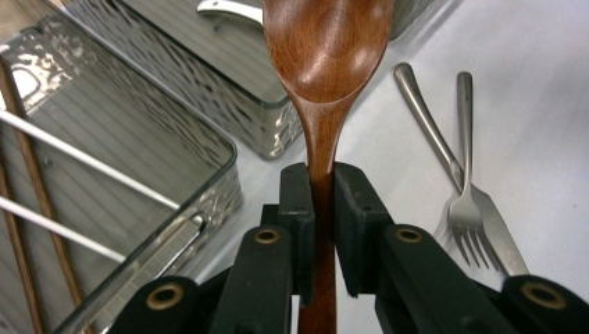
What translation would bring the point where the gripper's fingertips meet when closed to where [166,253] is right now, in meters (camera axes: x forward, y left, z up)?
(0.041, 0.076, -0.037)

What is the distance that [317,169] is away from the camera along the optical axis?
0.288 feet

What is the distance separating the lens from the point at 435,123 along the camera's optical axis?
264mm

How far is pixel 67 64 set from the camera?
25.7 cm

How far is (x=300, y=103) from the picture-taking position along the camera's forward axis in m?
0.086

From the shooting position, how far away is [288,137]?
8.81 inches

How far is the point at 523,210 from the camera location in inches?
9.31

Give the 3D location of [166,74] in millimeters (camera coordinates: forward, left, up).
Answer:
(235, 100, 73)

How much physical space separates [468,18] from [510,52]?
5.6 cm

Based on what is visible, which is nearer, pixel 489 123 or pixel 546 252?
pixel 546 252

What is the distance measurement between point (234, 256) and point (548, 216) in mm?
245

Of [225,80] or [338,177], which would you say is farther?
[225,80]

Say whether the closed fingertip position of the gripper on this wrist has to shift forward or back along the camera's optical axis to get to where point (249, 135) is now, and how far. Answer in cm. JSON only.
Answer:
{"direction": "forward", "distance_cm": 10.2}

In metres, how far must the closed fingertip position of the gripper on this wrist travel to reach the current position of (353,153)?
0.139

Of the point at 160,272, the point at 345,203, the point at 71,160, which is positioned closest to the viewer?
the point at 345,203

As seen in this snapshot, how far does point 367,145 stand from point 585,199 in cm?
18.3

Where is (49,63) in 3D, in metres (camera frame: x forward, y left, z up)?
(0.256, 0.210, 0.089)

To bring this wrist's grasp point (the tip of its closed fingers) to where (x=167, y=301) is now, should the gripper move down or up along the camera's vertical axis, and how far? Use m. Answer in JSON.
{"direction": "down", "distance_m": 0.017}

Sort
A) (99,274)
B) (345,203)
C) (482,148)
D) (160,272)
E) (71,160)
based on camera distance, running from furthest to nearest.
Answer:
1. (482,148)
2. (71,160)
3. (99,274)
4. (160,272)
5. (345,203)

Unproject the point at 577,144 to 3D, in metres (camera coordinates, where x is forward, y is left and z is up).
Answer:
(0.267, -0.252, 0.021)

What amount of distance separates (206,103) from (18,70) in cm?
17.0

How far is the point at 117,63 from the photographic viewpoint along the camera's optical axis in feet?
0.582

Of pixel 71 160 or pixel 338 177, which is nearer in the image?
pixel 338 177

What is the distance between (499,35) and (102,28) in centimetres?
38.6

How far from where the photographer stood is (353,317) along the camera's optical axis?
197 mm

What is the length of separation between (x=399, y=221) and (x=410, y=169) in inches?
1.83

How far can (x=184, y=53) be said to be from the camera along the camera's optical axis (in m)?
0.180
